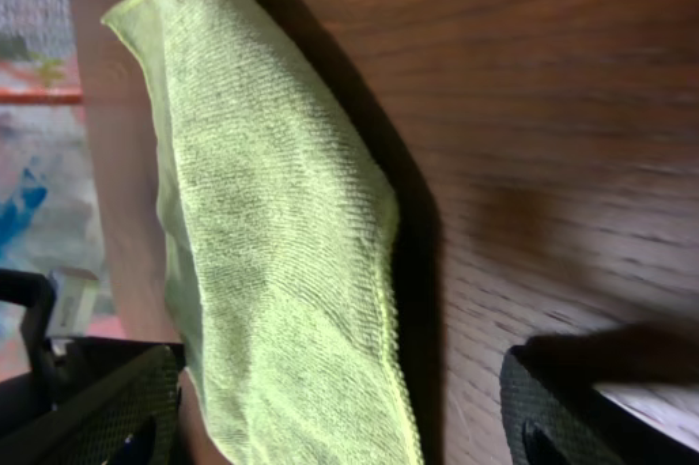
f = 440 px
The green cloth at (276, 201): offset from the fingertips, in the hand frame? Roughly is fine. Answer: left: 1 in; up: 0 in; forward: 3 in
